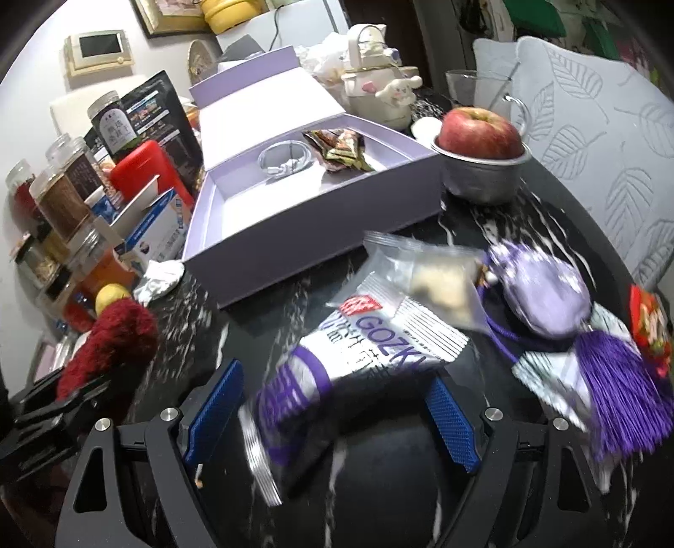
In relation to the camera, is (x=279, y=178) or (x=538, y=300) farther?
(x=279, y=178)

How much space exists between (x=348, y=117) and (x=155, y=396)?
0.401m

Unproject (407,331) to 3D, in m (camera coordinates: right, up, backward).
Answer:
(0.033, -0.019, -0.108)

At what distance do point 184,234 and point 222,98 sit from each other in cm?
30.2

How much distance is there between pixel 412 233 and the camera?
0.207 m

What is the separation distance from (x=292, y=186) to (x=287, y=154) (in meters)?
0.062

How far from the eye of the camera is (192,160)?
39.7cm

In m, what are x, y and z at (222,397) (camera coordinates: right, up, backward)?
(-0.042, -0.043, -0.088)

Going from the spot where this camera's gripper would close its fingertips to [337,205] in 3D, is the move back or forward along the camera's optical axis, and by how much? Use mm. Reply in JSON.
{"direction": "forward", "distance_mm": 53}

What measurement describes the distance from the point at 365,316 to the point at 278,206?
220 millimetres

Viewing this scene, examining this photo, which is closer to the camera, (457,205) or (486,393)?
(486,393)

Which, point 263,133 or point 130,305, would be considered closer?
point 130,305

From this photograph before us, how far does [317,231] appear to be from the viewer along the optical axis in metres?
0.193

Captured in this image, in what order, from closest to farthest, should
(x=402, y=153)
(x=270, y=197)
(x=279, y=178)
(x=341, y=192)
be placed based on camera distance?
1. (x=341, y=192)
2. (x=402, y=153)
3. (x=270, y=197)
4. (x=279, y=178)

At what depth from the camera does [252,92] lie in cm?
36.8

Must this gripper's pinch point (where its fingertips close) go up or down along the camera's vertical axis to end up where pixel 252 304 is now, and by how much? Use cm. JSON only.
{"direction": "up", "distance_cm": 2.2}

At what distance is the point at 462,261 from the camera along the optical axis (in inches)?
5.87

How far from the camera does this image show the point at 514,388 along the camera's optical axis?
0.111 meters

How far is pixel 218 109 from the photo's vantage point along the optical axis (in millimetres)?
368

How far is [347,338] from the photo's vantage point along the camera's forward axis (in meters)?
0.107

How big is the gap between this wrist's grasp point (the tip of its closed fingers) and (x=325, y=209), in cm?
10.7

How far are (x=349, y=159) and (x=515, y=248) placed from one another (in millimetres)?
191

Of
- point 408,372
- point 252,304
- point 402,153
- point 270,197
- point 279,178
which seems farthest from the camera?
point 279,178

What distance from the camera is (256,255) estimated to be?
190 mm

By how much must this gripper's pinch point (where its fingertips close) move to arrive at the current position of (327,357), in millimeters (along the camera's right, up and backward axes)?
(-3, 9, 28)

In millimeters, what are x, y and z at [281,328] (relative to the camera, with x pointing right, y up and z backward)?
(-36, -30, -184)

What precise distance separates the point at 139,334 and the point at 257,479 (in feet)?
0.377
